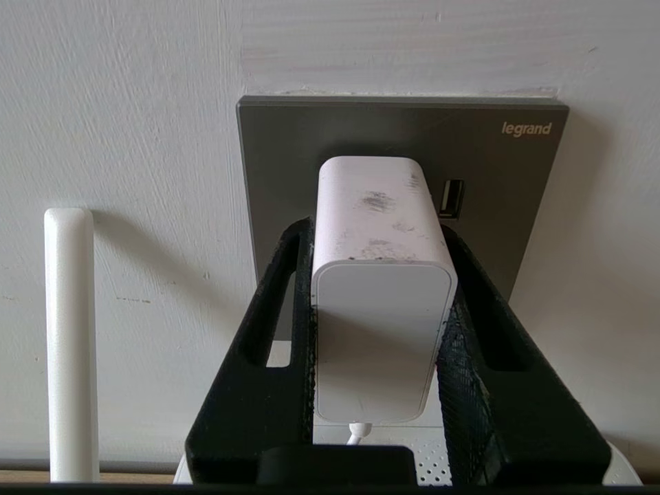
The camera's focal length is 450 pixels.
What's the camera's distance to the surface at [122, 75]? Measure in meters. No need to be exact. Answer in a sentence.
Relative to the camera, the surface at [122, 75] sits at a depth of 0.12 metres.
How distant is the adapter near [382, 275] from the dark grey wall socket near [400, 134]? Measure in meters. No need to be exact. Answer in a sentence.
Taking depth into account, the dark grey wall socket near [400, 134] and the adapter near [382, 275] are 0.05 metres apart.
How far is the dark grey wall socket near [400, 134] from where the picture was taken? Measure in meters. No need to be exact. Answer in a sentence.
The dark grey wall socket near [400, 134] lies at roughly 0.12 metres from the camera.
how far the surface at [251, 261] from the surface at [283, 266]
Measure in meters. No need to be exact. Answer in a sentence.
The vector from the surface at [251, 261] to the surface at [283, 266] has a length of 0.05 metres.
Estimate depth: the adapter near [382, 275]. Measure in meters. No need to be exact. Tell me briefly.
The adapter near [382, 275] is at a depth of 0.09 metres.
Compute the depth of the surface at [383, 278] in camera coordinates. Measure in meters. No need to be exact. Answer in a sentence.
The distance from the camera to the surface at [383, 278] is 0.09 metres.
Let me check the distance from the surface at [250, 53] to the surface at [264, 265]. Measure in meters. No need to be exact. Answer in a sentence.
The Euclidean distance from the surface at [250, 53] to the surface at [264, 265] measures 0.07 metres.
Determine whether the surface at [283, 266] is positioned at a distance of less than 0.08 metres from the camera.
No.
